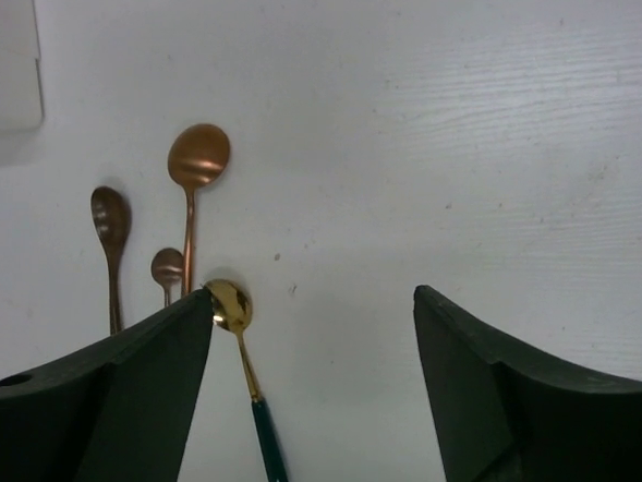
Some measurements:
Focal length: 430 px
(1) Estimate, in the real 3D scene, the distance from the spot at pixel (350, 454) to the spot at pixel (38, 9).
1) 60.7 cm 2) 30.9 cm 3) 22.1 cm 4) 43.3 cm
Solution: 4
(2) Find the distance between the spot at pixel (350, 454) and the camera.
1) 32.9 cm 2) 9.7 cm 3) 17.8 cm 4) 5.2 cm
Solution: 1
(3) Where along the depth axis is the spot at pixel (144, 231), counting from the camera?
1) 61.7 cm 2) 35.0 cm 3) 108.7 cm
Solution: 2
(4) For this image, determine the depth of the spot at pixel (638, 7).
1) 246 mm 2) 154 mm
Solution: 1
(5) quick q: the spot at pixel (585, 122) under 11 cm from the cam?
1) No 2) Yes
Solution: 1
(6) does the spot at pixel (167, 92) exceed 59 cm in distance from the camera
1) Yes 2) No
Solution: 2
